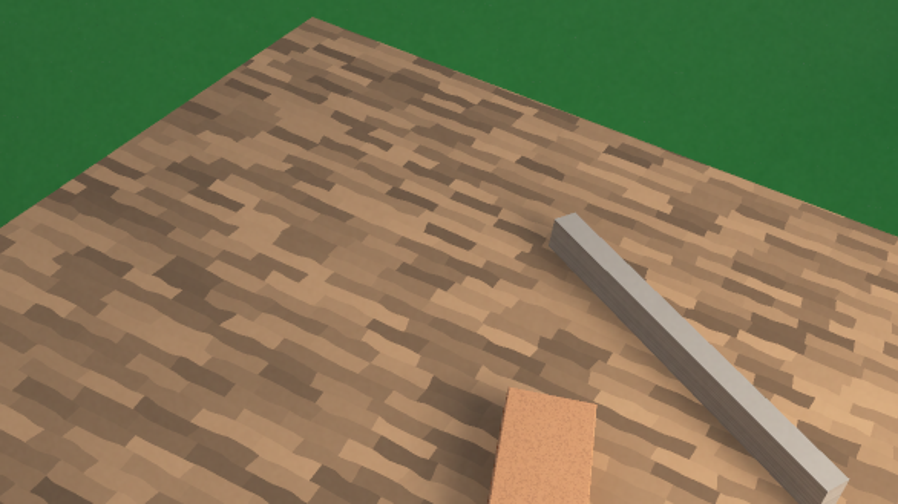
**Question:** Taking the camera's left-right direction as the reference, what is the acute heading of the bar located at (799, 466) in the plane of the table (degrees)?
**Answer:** approximately 58°

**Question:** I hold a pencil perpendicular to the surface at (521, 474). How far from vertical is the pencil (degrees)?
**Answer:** approximately 0°

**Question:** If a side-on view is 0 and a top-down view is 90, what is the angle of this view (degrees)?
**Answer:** approximately 40°

